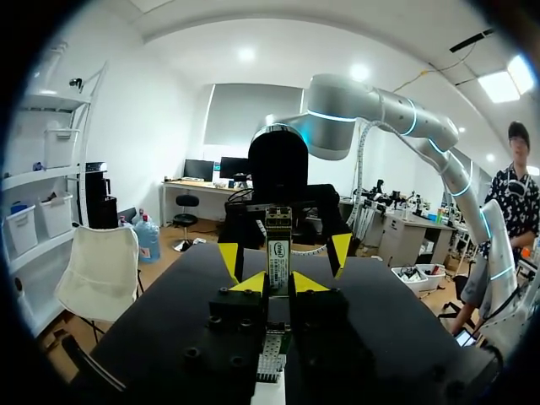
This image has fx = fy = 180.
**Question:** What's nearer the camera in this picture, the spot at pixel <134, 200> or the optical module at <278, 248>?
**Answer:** optical module at <278, 248>

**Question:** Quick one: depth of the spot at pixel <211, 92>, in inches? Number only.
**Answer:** 104.4

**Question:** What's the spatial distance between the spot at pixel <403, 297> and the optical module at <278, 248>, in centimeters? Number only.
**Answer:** 48.3

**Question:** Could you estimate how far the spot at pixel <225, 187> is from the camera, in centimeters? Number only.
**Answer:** 240.0

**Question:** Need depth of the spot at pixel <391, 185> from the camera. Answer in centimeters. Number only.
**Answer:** 273.8

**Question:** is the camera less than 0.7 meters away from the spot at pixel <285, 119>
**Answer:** yes

